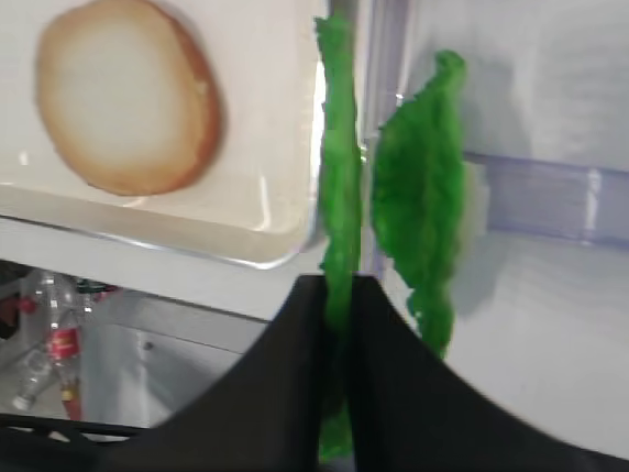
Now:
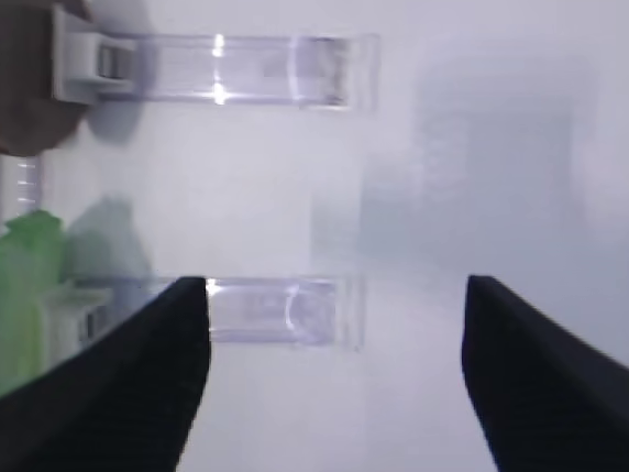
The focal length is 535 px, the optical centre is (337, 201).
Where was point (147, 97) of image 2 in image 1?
out of view
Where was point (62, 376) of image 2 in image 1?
on the gripper
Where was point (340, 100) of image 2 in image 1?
out of view
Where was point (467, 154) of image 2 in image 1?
out of view
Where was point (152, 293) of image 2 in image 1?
[524, 177]
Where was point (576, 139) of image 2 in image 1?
out of view
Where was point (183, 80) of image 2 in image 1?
out of view
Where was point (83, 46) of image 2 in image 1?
out of view
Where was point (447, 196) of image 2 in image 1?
out of view
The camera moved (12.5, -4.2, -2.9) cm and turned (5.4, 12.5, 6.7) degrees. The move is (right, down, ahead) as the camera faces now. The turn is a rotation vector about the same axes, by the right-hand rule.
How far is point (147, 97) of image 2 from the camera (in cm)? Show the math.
Match in image 1: out of view, so can't triangulate
Estimated depth: about 27.0 cm
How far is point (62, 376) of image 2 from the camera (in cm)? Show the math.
Match in image 1: it moves with the camera, so can't triangulate
Estimated depth: about 7.7 cm
